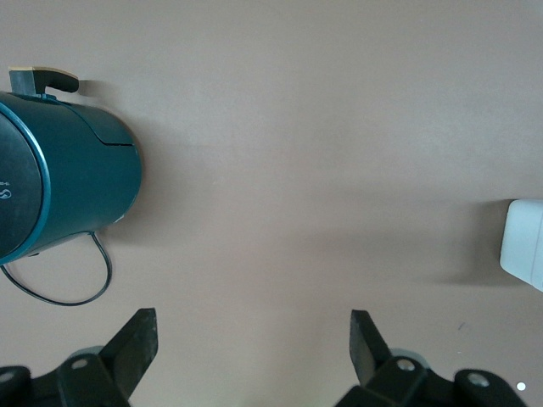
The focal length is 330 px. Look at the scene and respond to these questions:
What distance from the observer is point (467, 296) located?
2.134 feet

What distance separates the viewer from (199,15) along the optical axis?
0.578 meters

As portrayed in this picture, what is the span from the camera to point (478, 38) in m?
0.575

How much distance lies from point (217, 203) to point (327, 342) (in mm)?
361

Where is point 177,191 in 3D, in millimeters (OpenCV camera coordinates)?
(-184, -31, 628)

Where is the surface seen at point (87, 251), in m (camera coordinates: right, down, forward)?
(-0.370, 0.088, 0.649)

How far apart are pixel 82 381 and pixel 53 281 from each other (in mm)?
692

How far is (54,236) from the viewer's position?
418 millimetres

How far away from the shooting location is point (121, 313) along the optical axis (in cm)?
66.9

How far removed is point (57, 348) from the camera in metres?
0.685

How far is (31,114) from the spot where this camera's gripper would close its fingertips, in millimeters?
400

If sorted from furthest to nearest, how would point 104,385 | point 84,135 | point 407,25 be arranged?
point 407,25
point 84,135
point 104,385

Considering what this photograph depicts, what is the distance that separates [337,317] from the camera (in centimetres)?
66.3

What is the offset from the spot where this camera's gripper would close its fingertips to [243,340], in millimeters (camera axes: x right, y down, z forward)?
(-52, 212, 509)

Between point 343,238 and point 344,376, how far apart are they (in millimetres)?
296

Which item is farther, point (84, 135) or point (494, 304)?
point (494, 304)

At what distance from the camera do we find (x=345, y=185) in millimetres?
620

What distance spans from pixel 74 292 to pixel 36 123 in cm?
40.9

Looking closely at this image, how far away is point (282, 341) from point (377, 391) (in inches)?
24.47

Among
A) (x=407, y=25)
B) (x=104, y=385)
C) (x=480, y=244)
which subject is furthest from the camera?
(x=480, y=244)

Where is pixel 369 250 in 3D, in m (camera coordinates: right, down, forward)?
(0.185, 0.084, 0.639)

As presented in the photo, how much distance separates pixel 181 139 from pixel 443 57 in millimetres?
495

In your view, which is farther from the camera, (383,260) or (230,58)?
(383,260)

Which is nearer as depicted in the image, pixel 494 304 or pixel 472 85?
pixel 472 85

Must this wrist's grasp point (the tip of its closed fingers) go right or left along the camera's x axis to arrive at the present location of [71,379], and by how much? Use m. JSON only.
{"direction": "left", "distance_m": 0.051}

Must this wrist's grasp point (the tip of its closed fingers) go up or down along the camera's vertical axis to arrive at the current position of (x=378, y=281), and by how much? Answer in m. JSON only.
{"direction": "down", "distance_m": 0.084}

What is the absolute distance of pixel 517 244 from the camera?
58.3 centimetres
